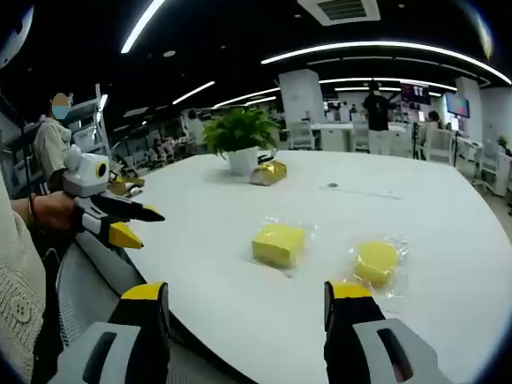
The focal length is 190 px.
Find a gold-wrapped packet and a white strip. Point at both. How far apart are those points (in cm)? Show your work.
Gold-wrapped packet: at (273, 170), depth ≈ 71.6 cm
White strip: at (212, 82), depth ≈ 456.0 cm
Gap across the image ≈ 355.5 cm
Depth gap = 456.0 − 71.6 = 384.4 cm
Straight-line distance = √(gap across the image² + depth gap²) = √(355.5² + 384.4²) = 523.6 cm
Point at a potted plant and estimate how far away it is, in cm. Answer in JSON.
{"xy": [237, 134], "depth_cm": 73.9}
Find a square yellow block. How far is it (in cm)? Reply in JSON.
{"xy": [278, 243], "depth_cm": 32.6}
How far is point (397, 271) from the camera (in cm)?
22.8
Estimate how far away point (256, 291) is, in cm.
28.2
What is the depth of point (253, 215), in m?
0.520
